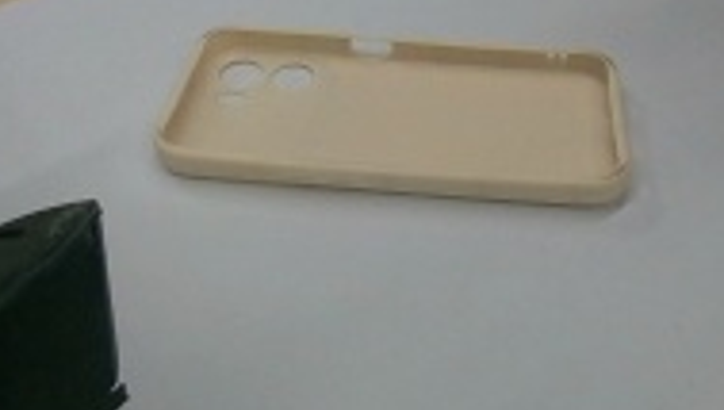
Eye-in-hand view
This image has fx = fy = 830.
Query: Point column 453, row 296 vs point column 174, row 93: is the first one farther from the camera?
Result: Nope.
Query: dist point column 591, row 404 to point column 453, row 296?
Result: About 52 millimeters.
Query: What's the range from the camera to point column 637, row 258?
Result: About 265 millimeters.
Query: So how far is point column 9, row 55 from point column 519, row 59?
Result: About 213 millimeters.
